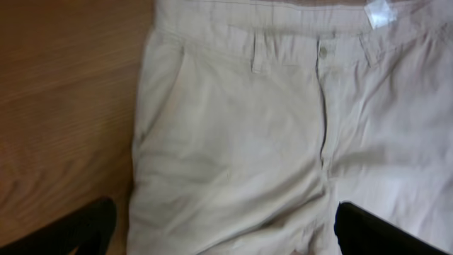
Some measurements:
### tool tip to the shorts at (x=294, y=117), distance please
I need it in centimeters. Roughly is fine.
27 cm.

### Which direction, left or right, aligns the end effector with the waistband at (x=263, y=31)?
Right.

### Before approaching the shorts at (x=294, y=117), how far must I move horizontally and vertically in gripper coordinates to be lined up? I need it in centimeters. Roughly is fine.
Right by 10 cm, down by 6 cm.

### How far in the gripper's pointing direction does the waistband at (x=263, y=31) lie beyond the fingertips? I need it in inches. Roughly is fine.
11 in.

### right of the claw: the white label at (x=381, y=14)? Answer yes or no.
Yes.

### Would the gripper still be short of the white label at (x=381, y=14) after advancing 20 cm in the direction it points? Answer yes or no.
Yes.

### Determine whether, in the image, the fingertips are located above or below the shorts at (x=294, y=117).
Below.

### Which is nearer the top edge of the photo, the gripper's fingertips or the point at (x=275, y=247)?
The gripper's fingertips.

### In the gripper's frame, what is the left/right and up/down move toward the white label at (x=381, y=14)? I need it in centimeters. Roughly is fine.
Right by 24 cm, up by 8 cm.

